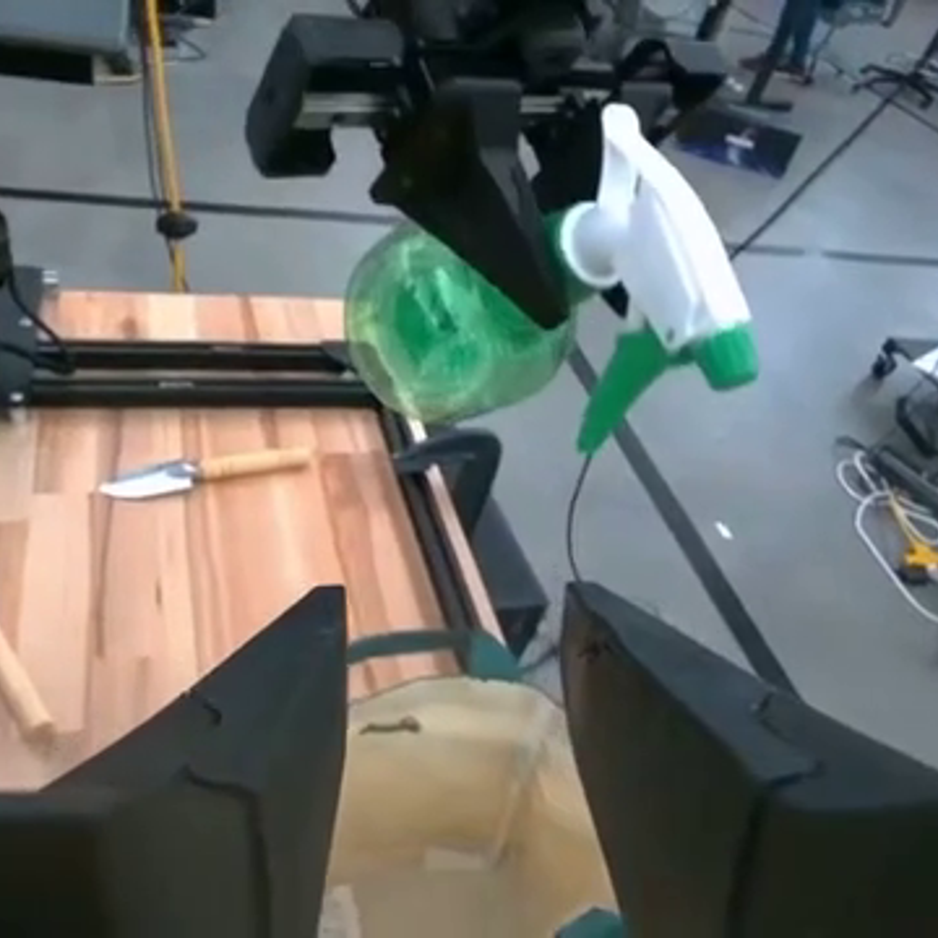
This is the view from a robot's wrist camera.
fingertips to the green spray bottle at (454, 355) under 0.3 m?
yes
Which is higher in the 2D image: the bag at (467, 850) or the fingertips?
In the 2D image, the fingertips appear higher than the bag at (467, 850).
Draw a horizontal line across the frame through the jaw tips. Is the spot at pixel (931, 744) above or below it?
The spot at pixel (931, 744) appears below the jaw tips in the frame.
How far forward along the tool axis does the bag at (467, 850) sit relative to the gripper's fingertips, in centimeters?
The bag at (467, 850): 25.5 cm.
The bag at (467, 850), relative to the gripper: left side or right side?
Right for the bag at (467, 850).
